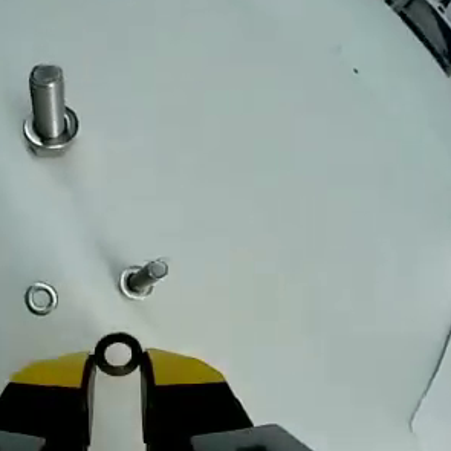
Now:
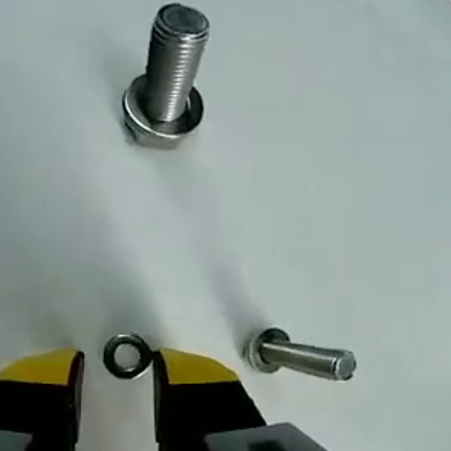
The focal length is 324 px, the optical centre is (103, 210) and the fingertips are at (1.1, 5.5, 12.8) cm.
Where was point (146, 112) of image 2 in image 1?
[38, 133]
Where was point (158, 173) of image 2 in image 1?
[53, 176]
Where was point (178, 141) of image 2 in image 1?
[64, 149]
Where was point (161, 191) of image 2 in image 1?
[57, 191]
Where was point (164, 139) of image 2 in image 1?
[54, 150]
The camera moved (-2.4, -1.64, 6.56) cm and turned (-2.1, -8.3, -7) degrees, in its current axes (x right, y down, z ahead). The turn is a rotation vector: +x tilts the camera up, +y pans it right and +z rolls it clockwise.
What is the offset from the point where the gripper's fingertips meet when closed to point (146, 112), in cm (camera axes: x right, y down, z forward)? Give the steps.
In image 1: (38, 133)
Lens distortion: too large to triangulate
Depth ≈ 13.7 cm
Right of the camera ≈ 1.9 cm
Down from the camera ≈ -4.3 cm
Offset = (right, down, depth) - fingertips = (1.9, -4.3, 13.7) - (1.1, 5.5, 12.8) = (0.8, -9.8, 0.9) cm
Between the fingers? no
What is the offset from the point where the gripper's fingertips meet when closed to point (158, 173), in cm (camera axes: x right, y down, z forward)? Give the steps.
In image 1: (53, 176)
Lens distortion: small
With the camera's turn undone = (53, 176) rotated by (2.1, 8.3, 7) degrees = (105, 161)
Parallax in x = 105 - 158 = -53 px
Pixels from centre = 105 - 103 = 2 px
Depth = (focal length × move right - pixels from centre × move ahead) / parallax = (324 × (-2.4) - 2 × 6.56) / (-53) = (-777.6 - 13.12) / (-53) = -790.72 / (-53) = 14.9 cm
Right of the camera = (x - centre x) × depth / focal length = (158 - 103) × 14.9 / 324 = 2.5 cm
Down from the camera = (y - centre y) × depth / focal length = (173 - 210) × 14.9 / 324 = -1.7 cm
Offset = (right, down, depth) - fingertips = (2.5, -1.7, 14.9) - (1.1, 5.5, 12.8) = (1.4, -7.2, 2.1) cm
Between the fingers? no
